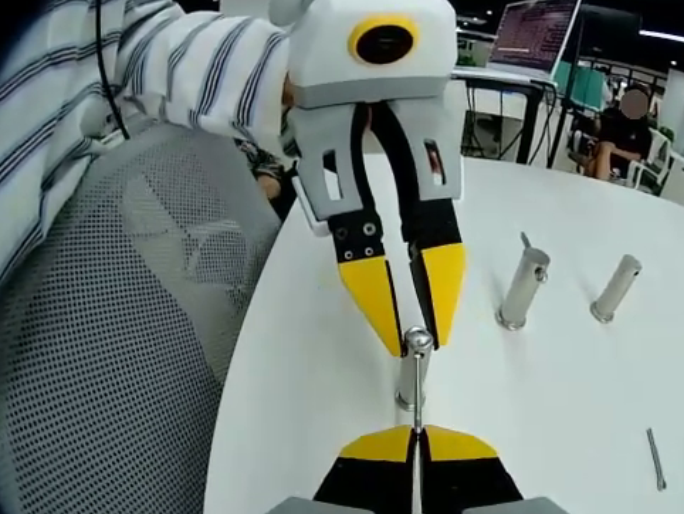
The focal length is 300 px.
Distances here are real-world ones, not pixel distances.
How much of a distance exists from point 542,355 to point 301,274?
21.3 centimetres

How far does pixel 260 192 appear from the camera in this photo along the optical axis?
33.8 cm

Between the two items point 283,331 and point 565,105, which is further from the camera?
point 565,105

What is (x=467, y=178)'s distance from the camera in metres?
0.426

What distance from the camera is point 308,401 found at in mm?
173

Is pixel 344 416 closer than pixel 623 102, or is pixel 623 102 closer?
pixel 344 416

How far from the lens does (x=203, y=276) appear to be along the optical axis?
0.811 ft

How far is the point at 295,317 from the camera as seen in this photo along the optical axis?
23.1cm

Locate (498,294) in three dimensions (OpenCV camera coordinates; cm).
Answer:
(13.2, 3.0, 22.9)

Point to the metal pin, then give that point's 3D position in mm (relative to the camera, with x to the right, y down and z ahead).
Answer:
[415, 358], at (33, 46, 129)

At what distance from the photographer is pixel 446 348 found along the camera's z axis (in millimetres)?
193

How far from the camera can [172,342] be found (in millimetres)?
196

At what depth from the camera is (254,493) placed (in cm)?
12.6

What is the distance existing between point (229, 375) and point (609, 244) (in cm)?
44.8

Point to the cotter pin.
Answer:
[417,399]

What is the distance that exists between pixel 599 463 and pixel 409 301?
7.47 inches

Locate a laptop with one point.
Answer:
[535, 33]

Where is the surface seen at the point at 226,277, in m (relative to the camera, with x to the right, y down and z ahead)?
(-0.111, 0.017, 0.272)

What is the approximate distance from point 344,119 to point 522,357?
192 millimetres

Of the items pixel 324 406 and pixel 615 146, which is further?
pixel 615 146
